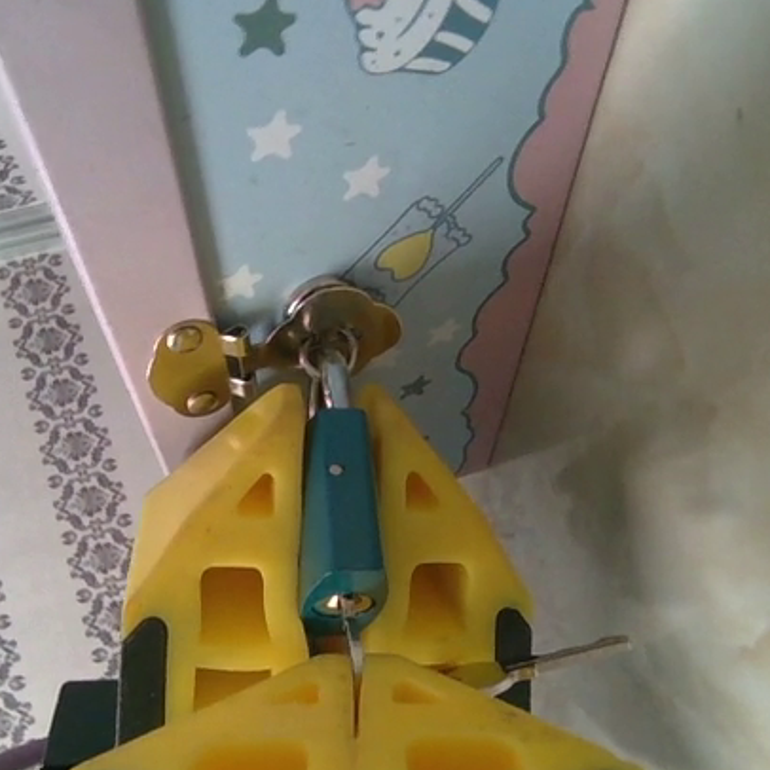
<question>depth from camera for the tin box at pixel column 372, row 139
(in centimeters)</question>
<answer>9.3 cm</answer>
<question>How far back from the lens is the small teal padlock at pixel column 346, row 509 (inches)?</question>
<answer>3.7 in</answer>
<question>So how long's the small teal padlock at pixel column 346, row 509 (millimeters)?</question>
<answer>39 mm</answer>
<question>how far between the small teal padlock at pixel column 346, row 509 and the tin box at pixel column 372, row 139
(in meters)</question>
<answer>0.046 m</answer>
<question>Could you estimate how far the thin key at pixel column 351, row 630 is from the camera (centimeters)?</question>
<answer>9.9 cm</answer>
